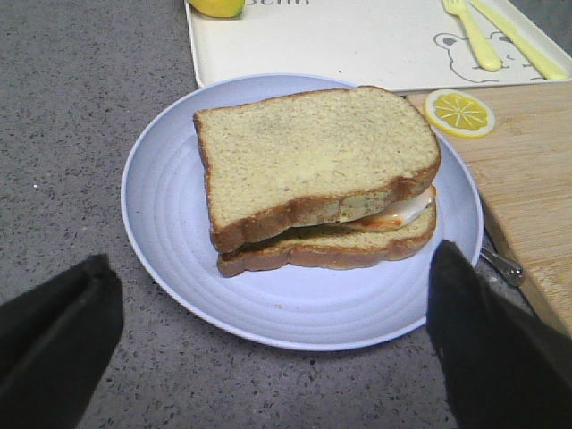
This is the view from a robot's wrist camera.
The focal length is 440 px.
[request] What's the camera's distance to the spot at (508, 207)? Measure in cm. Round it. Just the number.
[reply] 30
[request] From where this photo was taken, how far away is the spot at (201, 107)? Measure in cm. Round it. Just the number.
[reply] 33
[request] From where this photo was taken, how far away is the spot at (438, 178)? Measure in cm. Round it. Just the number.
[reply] 31
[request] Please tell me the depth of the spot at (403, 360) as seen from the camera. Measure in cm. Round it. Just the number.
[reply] 24
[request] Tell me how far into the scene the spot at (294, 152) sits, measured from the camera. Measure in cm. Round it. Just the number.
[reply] 26
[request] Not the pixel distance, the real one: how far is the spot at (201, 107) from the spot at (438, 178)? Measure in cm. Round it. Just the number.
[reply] 18
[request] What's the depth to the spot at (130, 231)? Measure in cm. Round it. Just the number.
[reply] 24
